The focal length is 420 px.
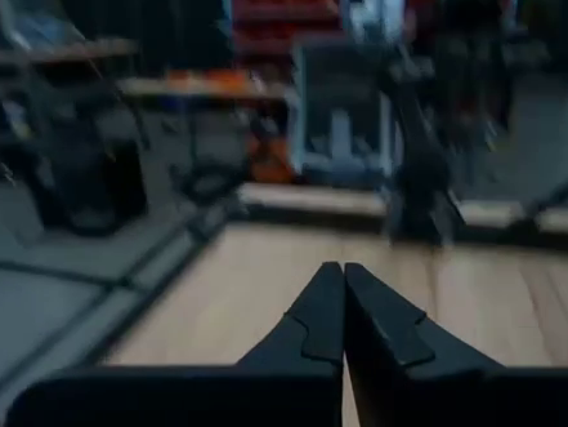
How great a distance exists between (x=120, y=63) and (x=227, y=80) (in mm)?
1414

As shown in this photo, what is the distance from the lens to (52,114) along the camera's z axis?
3507mm

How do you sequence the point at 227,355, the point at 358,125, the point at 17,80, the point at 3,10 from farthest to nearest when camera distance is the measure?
the point at 3,10 > the point at 17,80 > the point at 358,125 > the point at 227,355

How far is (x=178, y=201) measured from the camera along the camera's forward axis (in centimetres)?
322.2

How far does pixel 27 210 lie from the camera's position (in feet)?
10.521

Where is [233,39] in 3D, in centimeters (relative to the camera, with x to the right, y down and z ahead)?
(-43.5, -153.1, 370.4)

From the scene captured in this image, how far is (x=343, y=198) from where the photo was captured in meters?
0.924

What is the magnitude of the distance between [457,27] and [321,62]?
1734 millimetres

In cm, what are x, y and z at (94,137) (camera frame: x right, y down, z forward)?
(-125.6, -50.7, 287.0)

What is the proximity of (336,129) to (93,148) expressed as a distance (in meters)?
1.501

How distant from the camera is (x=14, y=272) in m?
2.421

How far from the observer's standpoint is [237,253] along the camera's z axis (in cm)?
75.2

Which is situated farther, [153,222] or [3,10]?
[3,10]

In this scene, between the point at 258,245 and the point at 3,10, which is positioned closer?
the point at 258,245

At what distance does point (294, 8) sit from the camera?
352.2 cm

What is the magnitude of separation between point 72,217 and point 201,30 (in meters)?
2.400

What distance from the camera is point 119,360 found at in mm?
529

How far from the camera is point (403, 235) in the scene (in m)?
0.749

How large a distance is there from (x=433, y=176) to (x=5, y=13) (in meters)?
4.752

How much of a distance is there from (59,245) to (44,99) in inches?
54.92

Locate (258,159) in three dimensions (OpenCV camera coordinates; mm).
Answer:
(-192, -418, 3258)

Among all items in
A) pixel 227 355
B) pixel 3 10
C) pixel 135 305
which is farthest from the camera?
pixel 3 10

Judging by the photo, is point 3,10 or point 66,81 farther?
point 3,10
